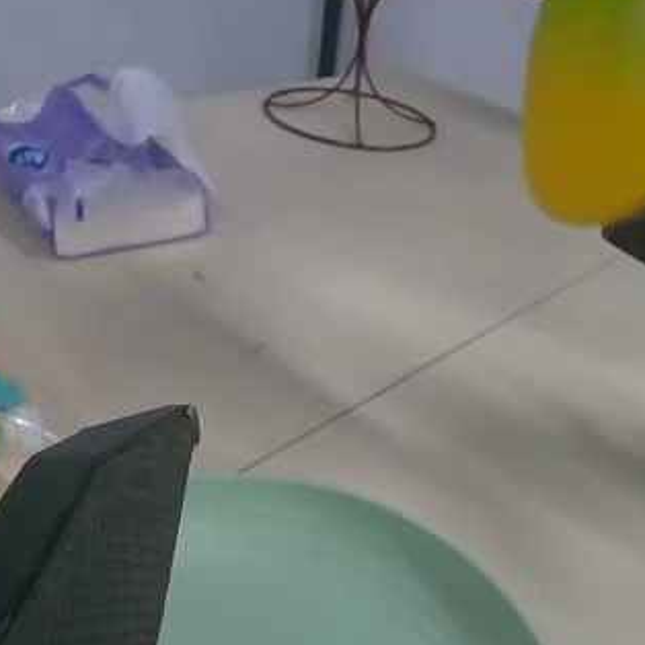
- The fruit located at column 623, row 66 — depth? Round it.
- 24 cm
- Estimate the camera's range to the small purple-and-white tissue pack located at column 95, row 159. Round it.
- 44 cm
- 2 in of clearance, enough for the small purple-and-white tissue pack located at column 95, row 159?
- no
